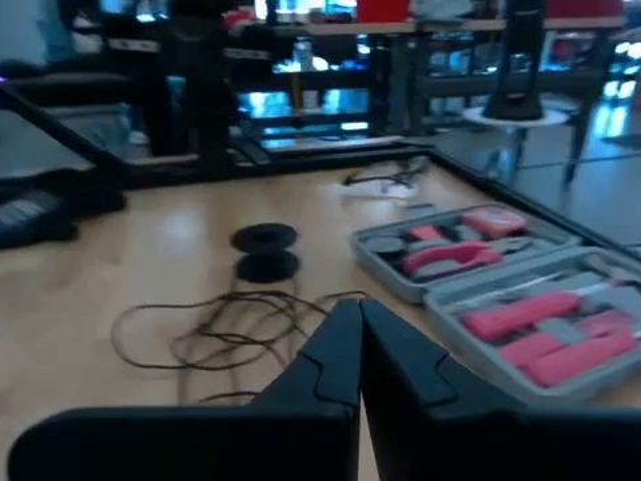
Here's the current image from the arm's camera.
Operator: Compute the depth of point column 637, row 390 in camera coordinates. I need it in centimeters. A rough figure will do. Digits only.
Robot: 28
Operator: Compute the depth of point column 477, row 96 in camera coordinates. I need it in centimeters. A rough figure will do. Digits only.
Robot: 242
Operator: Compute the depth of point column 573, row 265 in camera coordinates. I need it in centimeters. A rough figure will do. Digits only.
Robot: 40
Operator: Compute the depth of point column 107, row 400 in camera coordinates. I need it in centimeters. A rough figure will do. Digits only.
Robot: 29
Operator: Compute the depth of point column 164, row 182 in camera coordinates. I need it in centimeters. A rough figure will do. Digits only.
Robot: 67
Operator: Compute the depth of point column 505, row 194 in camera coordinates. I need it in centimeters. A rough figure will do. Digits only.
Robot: 57
